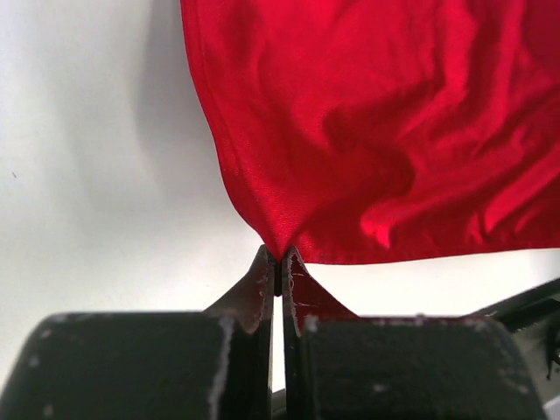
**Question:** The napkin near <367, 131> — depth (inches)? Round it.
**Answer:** Roughly 8 inches.

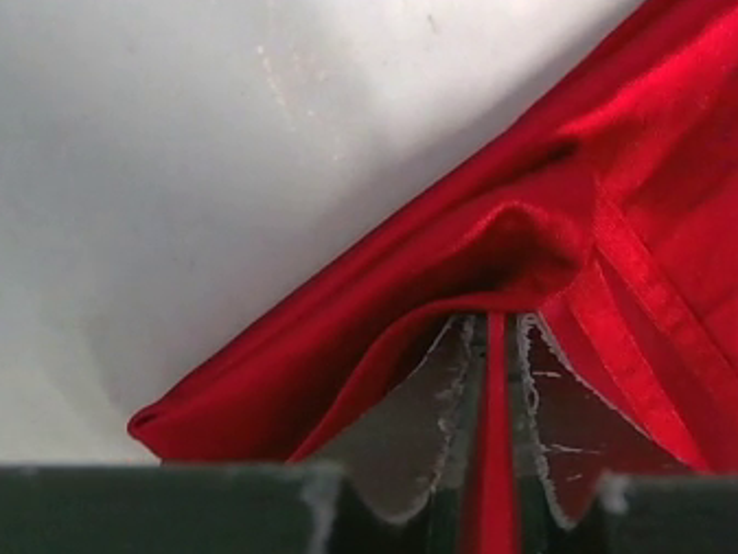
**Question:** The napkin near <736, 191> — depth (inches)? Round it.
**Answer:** Roughly 7 inches.

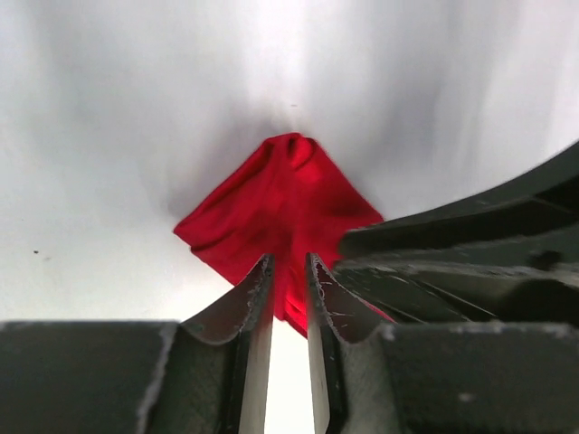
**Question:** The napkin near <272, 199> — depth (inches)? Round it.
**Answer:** Roughly 6 inches.

